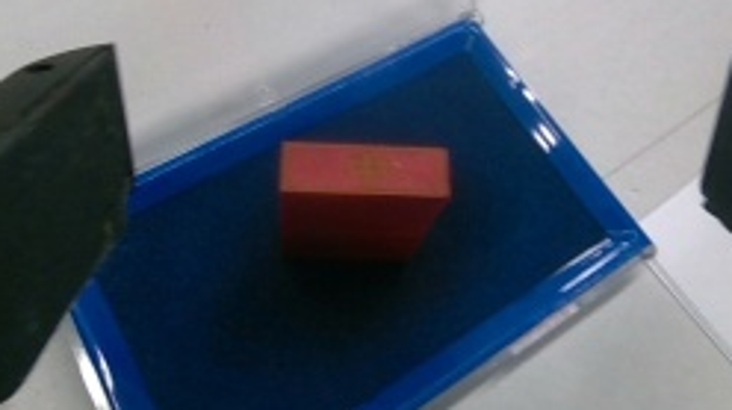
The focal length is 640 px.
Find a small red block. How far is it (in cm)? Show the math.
Position in the image: (364, 199)
Opposite edges: (281, 200), (450, 200)
Apparent size = 450 - 281 = 169 px
Physical size ≈ 3.3 cm
Distance from the camera = focal length * physical size / apparent size = 640 * 3.3 / 169 = 12.5 cm
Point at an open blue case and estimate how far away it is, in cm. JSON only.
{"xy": [488, 299], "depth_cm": 15.7}
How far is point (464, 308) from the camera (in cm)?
15.5
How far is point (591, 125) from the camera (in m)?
0.200
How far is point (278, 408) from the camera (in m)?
0.141
